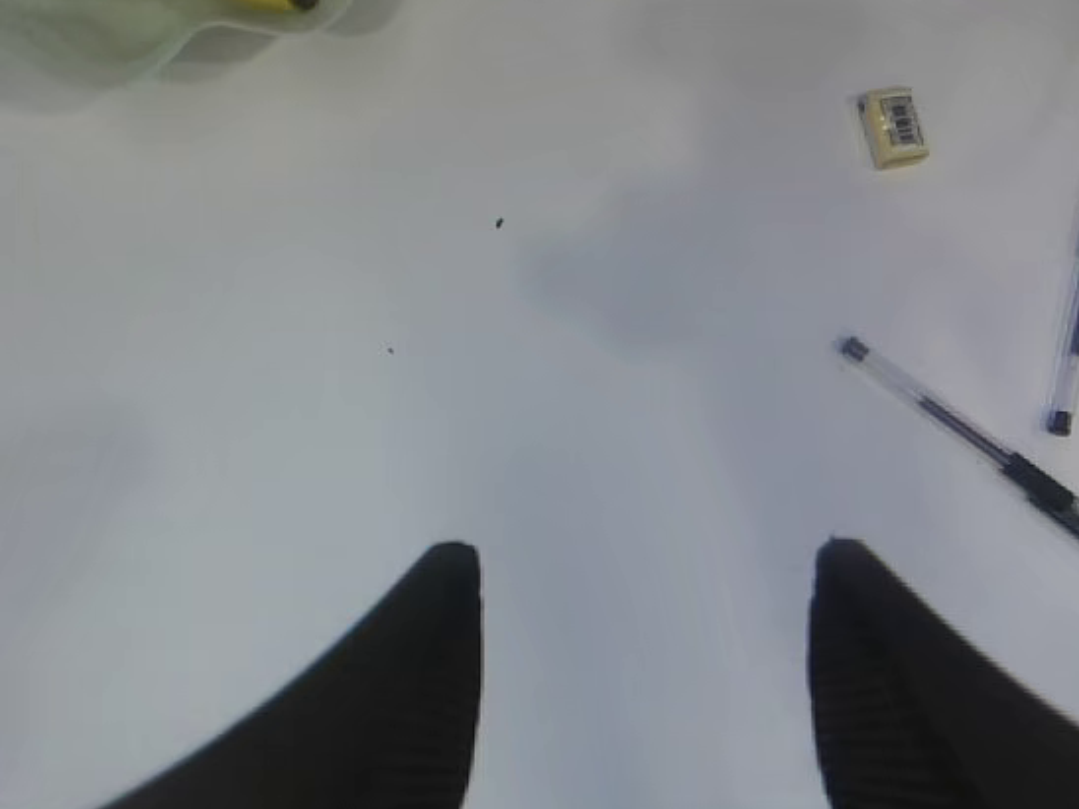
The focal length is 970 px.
Query: Let me know the length of the eraser. Use m.
Result: 0.035 m
Query: Edge to edge, how wide is the eraser? Use m.
Result: 0.023 m
Query: So how far away from us is the pens in this picture? Use m.
Result: 0.404 m
